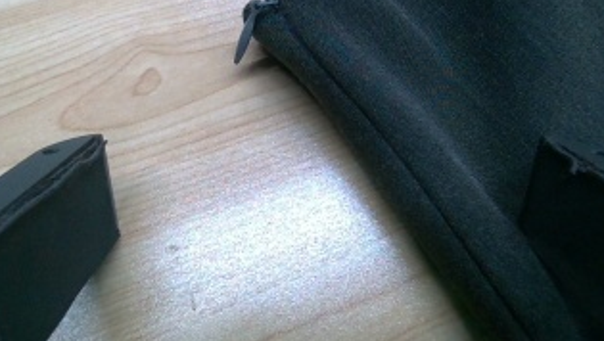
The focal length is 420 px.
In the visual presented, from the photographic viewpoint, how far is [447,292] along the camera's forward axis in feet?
0.304

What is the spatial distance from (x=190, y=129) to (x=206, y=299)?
0.042 meters

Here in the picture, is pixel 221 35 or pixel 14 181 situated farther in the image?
pixel 221 35

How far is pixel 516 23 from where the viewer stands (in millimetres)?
98

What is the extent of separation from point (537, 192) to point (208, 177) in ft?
0.235

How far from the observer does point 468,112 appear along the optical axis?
9.5 cm

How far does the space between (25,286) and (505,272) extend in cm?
8.1

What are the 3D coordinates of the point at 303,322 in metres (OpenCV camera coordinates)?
(0.000, 0.033, 0.091)

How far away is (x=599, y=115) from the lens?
0.309 feet

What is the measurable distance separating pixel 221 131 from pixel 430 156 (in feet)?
0.169

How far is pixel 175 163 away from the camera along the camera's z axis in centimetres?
10.2

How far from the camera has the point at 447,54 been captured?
100 mm

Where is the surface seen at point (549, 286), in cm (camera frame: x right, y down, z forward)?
(4.6, 2.2, 7.9)

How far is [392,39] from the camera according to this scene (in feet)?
0.322

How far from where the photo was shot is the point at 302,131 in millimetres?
108

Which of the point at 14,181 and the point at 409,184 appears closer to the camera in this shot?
the point at 14,181

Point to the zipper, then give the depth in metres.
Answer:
(244, 45), 0.107 metres
